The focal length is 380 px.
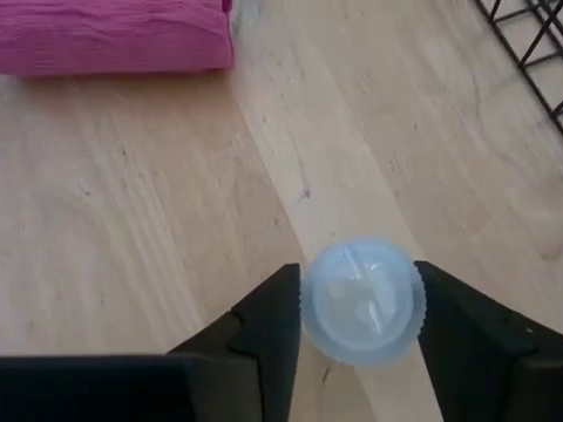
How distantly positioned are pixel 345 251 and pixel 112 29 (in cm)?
12.9

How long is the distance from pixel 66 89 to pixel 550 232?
8.85 inches

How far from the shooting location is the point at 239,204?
163 millimetres

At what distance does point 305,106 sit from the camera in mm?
175

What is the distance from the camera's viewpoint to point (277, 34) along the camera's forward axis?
0.187m

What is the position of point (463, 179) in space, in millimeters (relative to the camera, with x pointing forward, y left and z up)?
(161, -80, 14)

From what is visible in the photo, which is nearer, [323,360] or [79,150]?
[323,360]

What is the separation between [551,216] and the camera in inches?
6.05

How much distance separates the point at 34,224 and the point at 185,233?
6.3 cm

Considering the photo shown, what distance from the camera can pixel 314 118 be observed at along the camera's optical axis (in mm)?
173

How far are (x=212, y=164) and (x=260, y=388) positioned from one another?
121 mm

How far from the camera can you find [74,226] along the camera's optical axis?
0.165 meters

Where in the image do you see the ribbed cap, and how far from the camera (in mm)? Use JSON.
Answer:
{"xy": [413, 307], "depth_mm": 79}

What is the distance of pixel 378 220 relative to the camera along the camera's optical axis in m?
0.158

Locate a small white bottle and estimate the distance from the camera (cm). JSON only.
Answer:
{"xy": [363, 298], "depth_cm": 7.6}

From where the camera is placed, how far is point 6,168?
173 millimetres

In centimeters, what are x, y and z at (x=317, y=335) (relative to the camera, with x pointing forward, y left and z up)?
(7.9, -0.8, -2.6)

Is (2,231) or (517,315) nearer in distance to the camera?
(517,315)

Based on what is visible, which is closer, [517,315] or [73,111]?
[517,315]
